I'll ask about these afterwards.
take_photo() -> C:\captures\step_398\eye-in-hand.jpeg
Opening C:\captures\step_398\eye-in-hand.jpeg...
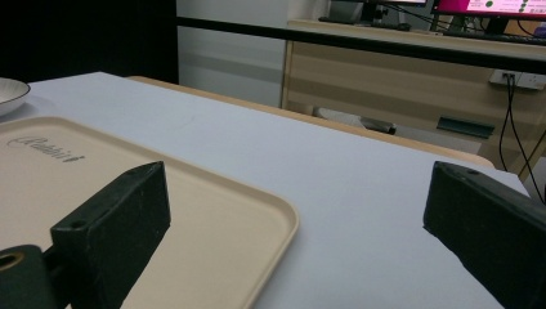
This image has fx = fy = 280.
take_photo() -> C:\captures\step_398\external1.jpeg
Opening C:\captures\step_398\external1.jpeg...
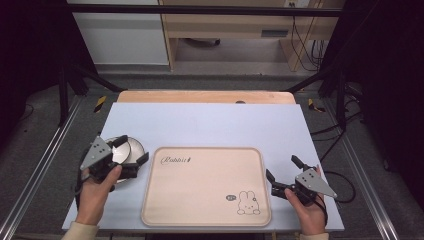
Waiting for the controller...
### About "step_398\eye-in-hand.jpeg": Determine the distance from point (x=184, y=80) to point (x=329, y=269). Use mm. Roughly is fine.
1834 mm.

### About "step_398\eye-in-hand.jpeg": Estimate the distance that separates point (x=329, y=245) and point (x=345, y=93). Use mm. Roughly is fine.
1301 mm.

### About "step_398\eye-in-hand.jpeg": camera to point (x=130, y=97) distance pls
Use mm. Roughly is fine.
506 mm.

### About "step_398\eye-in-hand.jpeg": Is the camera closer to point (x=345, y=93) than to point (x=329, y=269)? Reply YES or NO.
NO.

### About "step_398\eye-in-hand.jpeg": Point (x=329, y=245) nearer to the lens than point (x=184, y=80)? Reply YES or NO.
YES.

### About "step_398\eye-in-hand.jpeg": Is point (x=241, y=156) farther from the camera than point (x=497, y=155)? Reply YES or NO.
NO.

